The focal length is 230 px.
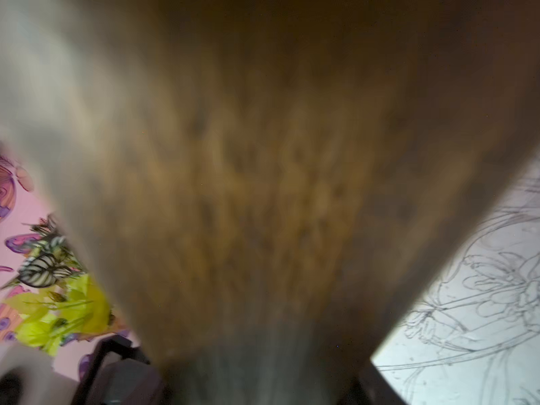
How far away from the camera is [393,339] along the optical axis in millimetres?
190

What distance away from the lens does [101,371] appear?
0.461 feet

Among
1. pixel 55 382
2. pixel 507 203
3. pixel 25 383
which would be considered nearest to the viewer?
pixel 25 383

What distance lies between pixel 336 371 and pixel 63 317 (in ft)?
1.924

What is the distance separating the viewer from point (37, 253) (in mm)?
368

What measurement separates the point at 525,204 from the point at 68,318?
0.658m

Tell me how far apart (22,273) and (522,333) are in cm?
57.8

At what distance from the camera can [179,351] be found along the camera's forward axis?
0.197 feet

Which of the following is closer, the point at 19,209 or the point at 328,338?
the point at 328,338

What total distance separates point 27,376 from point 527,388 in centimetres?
24.8

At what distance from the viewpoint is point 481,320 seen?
15.5cm

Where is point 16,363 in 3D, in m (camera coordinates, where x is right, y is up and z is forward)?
(-0.091, -0.054, 0.078)

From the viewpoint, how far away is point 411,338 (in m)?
0.181

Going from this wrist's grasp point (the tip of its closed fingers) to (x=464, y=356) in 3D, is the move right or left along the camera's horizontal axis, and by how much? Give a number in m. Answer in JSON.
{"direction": "right", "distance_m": 0.132}

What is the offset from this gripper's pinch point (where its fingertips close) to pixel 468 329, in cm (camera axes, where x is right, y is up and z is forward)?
(13.6, -2.9, 6.3)

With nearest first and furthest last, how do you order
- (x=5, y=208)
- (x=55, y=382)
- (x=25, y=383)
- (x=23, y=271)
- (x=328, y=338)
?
1. (x=328, y=338)
2. (x=25, y=383)
3. (x=55, y=382)
4. (x=23, y=271)
5. (x=5, y=208)

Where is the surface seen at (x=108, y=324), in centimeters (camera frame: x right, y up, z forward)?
(-34.2, -24.0, 47.1)

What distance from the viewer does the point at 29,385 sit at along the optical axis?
0.085m

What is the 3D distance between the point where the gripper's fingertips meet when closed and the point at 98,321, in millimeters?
531

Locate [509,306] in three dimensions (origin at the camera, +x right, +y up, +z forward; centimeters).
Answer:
(14.6, -5.9, 14.7)

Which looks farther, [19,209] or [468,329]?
[19,209]

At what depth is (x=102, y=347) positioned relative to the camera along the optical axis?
15.1 centimetres

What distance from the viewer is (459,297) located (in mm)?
164

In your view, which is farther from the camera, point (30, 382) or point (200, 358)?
point (30, 382)

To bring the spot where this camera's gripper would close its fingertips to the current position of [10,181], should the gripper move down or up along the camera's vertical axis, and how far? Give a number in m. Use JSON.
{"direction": "up", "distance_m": 0.099}

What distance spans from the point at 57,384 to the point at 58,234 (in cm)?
39.0

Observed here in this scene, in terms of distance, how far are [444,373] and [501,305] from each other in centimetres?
5.8
